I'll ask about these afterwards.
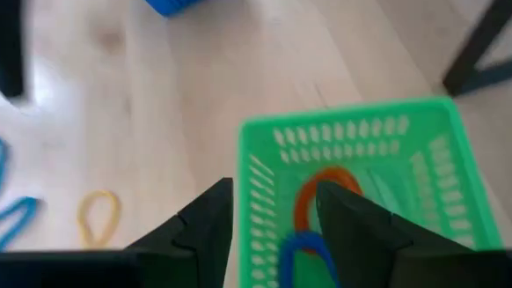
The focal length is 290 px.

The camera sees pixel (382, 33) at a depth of 231 mm.
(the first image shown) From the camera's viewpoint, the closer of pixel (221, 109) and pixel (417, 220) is pixel (417, 220).
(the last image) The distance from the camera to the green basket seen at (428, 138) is 159 mm.
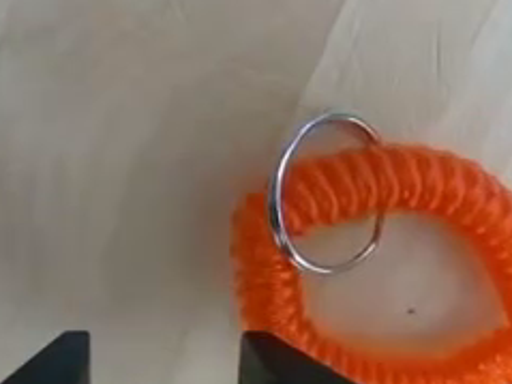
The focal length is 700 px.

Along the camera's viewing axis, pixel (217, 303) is 117 mm out.
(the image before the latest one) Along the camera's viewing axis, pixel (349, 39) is 236 mm out.
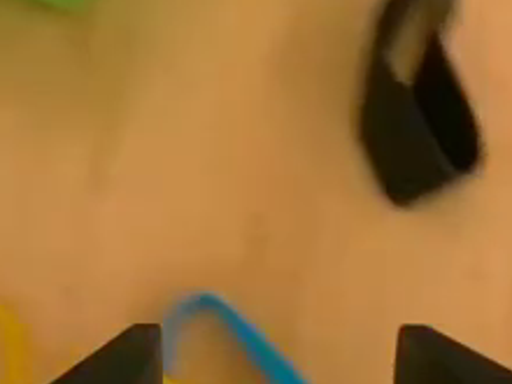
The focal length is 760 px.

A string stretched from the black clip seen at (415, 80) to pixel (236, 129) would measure 41 mm.
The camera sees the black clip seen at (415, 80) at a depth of 168 mm.
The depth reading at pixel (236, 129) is 173 mm.
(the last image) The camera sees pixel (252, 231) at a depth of 169 mm.
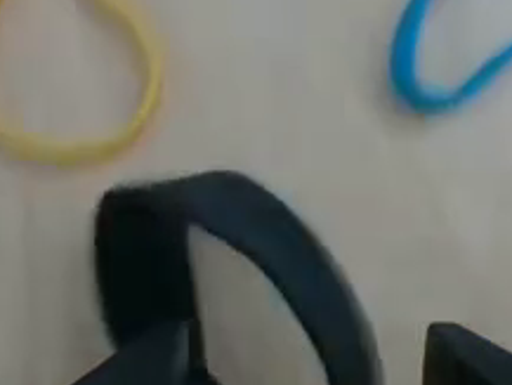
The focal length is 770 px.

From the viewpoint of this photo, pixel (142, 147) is 139 mm away.
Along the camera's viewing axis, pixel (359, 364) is 126 mm out.
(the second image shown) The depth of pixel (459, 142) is 121 mm.
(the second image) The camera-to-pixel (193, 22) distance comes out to 107 mm.
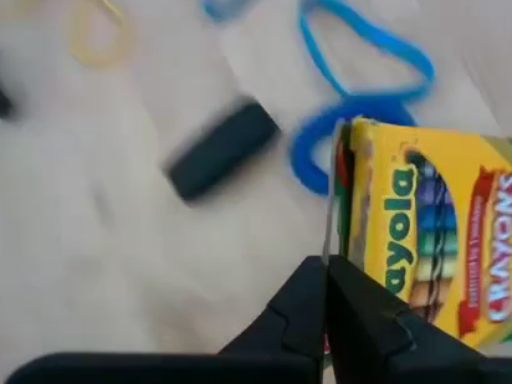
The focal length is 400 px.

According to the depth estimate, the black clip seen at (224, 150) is 191 mm from the camera.
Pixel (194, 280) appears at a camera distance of 193 mm.
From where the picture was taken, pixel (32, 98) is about 237 mm away.
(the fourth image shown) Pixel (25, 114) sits 137 mm from the camera.
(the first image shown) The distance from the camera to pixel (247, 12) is 269 mm.
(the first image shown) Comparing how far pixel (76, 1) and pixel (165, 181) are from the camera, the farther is pixel (76, 1).
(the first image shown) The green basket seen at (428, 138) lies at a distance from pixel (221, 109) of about 150 mm.
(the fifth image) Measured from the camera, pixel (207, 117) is 207 mm away.
